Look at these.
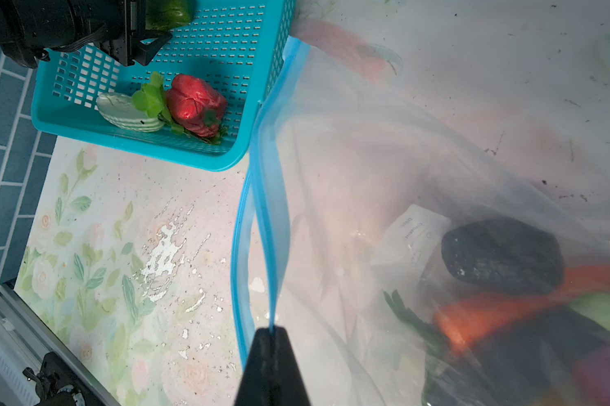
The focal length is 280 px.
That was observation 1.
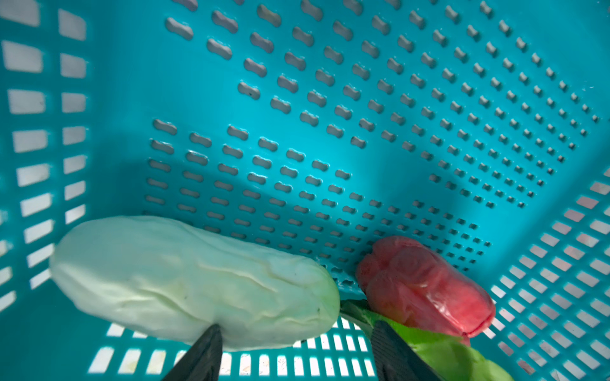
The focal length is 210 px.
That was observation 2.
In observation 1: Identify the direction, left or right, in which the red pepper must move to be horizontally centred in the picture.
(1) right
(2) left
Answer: 1
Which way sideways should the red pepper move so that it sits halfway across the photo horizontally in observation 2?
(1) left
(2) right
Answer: 1
